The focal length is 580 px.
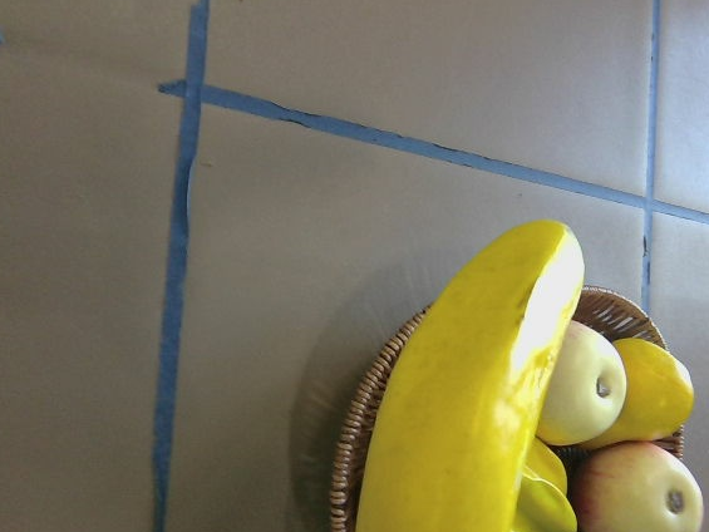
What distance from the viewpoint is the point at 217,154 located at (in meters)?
0.320

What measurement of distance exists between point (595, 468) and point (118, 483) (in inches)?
12.17

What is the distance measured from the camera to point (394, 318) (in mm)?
374

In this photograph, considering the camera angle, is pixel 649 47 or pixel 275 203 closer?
pixel 275 203

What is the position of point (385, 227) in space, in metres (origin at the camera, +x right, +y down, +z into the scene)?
(0.020, -0.025, 0.372)

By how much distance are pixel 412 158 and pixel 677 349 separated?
1.086 ft

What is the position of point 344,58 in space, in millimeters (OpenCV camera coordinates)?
(-6, -128, 360)

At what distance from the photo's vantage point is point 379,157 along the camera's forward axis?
37.1 centimetres

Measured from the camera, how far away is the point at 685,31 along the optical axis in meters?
0.546

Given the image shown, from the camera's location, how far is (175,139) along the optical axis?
0.308 m

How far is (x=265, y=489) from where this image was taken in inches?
12.91

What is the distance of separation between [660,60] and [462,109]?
9.78 inches

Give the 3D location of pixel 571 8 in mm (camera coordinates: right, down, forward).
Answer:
(175, -208, 465)

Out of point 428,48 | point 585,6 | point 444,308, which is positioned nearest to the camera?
point 444,308

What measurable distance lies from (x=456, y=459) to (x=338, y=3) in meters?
0.294

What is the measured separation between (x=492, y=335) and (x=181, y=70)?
0.227 m

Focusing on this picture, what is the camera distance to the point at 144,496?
29.7cm

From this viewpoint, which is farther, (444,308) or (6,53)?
(6,53)

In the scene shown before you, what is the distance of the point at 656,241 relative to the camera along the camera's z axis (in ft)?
1.686

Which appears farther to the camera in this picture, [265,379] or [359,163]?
[359,163]

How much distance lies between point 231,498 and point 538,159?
1.052 feet

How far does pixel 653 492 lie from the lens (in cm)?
37.7

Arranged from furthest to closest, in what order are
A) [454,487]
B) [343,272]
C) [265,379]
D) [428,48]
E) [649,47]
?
[649,47] → [428,48] → [343,272] → [265,379] → [454,487]
